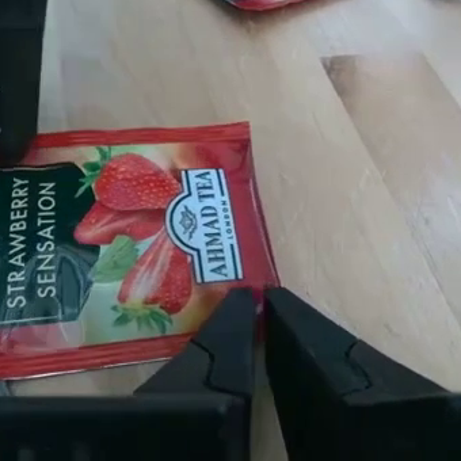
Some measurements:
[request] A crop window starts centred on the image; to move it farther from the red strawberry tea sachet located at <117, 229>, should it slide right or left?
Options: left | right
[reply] right
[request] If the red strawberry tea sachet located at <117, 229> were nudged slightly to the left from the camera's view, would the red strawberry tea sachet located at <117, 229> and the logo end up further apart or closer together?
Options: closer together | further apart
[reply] further apart
